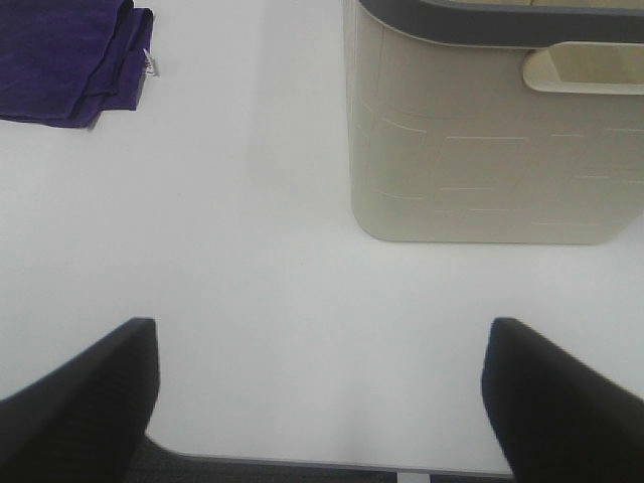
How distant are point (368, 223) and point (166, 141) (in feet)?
0.64

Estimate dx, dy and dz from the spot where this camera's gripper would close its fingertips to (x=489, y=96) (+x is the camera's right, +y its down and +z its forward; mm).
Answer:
(85, -96, 137)

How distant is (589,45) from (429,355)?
0.21 meters

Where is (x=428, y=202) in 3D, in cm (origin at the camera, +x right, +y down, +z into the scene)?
(7.3, -1.5, 34.9)

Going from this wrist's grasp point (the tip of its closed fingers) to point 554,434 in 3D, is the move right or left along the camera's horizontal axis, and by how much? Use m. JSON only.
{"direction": "right", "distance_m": 0.041}

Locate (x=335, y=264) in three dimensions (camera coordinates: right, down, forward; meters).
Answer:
(0.010, 0.031, 0.387)

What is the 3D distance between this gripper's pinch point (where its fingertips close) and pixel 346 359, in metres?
0.24

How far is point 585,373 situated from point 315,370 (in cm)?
26.6

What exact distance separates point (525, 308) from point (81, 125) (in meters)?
0.40

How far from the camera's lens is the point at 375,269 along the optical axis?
387 millimetres

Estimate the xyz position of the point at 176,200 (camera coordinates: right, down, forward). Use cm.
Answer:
(-11.9, -1.9, 41.1)

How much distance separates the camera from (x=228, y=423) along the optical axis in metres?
0.32

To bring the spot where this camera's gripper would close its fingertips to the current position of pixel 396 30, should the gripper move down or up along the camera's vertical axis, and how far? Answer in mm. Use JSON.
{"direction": "up", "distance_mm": 119}

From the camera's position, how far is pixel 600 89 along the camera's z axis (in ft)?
0.82

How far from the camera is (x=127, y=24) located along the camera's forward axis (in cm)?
52.4

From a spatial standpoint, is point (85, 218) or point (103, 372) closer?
point (103, 372)

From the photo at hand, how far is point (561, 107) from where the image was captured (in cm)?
26.5

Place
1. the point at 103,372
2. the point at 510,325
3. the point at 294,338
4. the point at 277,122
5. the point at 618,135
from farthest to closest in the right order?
the point at 277,122 > the point at 294,338 > the point at 618,135 > the point at 510,325 > the point at 103,372

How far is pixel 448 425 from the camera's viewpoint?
1.076ft

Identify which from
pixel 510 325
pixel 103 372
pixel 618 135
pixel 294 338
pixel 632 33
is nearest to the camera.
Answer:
pixel 103 372

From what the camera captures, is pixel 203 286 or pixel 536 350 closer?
pixel 536 350

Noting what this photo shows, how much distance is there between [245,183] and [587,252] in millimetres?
284

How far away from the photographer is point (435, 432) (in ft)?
1.07

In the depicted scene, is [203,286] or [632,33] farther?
[203,286]

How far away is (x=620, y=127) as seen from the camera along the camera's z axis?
27.9 centimetres

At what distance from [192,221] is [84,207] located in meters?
0.09

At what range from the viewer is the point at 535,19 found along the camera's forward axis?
217 millimetres
